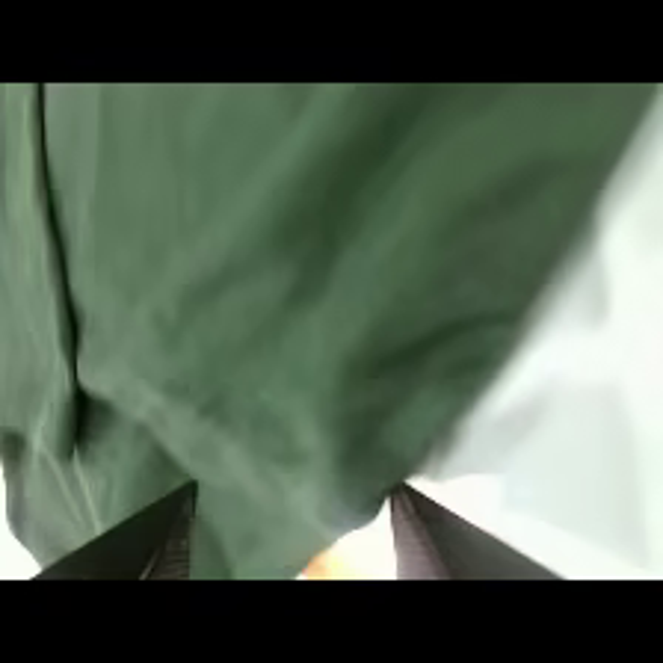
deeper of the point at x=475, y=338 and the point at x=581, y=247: point at x=475, y=338
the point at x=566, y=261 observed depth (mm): 125
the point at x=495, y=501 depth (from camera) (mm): 153
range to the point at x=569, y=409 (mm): 133
